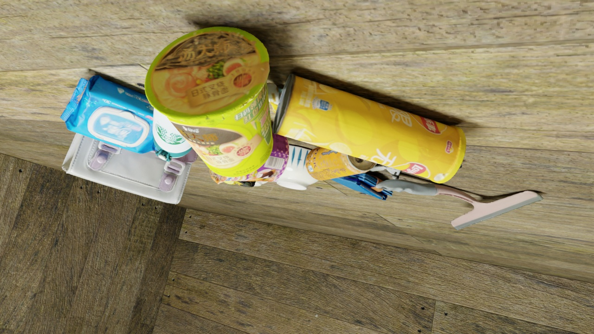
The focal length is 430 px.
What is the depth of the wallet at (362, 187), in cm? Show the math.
Edge pixels: (338, 177), (391, 195)
Real size parallel to the image plane ~ 11.3 cm
Apparent size = sqrt((391 - 338)**2 + (195 - 177)**2) = 56 px
Depth = focal length * real size / apparent size = 430 * 11.3 / 56 = 86.8 cm
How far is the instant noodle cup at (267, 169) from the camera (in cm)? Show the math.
Edge pixels: (216, 183), (287, 142)
Real size parallel to the image plane ~ 13.1 cm
Apparent size = sqrt((287 - 216)**2 + (183 - 142)**2) = 82 px
Depth = focal length * real size / apparent size = 430 * 13.1 / 82 = 68.7 cm
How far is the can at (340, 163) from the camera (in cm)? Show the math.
Edge pixels: (307, 154), (368, 170)
Real size parallel to the image plane ~ 10.0 cm
Apparent size = sqrt((368 - 307)**2 + (170 - 154)**2) = 63 px
Depth = focal length * real size / apparent size = 430 * 10.0 / 63 = 68.3 cm
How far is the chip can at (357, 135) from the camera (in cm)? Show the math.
Edge pixels: (279, 101), (463, 160)
Real size parallel to the image plane ~ 22.2 cm
Apparent size = sqrt((463 - 279)**2 + (160 - 101)**2) = 193 px
Depth = focal length * real size / apparent size = 430 * 22.2 / 193 = 49.5 cm
